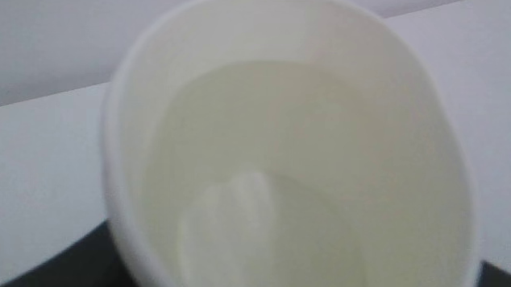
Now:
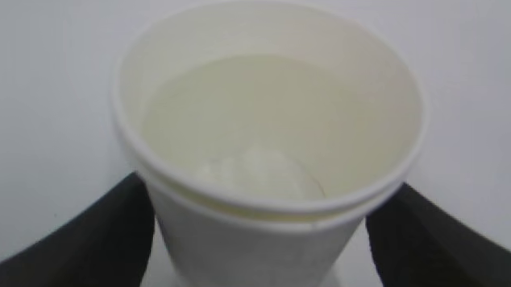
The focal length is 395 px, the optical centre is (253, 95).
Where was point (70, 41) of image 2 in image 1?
out of view
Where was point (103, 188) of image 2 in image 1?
out of view
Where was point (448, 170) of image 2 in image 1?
out of view
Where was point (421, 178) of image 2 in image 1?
out of view
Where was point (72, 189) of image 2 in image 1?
out of view
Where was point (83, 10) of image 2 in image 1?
out of view
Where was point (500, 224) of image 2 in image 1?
out of view
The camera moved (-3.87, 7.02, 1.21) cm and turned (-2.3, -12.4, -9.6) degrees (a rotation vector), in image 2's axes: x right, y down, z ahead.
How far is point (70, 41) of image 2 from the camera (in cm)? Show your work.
Same point in image 1: out of view, so can't triangulate
Estimated depth ≈ 24.4 cm
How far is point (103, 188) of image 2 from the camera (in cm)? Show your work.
Same point in image 1: out of view, so can't triangulate
Estimated depth ≈ 16.5 cm
